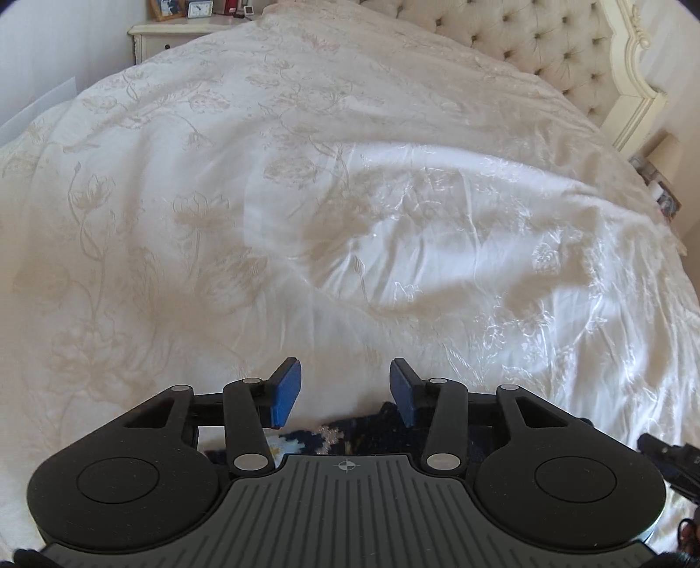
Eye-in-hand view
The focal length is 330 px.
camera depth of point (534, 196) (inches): 18
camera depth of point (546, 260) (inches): 14
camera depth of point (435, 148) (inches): 16
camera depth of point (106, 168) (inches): 10
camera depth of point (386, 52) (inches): 28
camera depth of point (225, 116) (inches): 14
